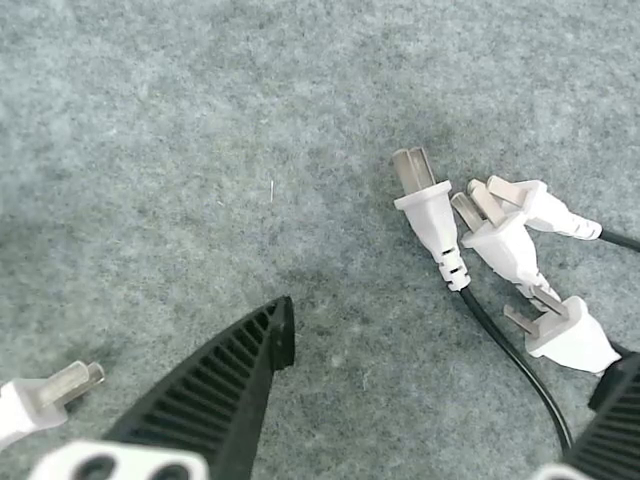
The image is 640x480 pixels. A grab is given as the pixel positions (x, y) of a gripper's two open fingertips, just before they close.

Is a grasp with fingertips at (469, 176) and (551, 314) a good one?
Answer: No

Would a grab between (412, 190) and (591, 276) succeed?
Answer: No

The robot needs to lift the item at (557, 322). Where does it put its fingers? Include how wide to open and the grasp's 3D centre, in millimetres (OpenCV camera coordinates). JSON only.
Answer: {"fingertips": [[483, 313], [519, 170]], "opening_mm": 60, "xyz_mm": [65, -1, 172]}

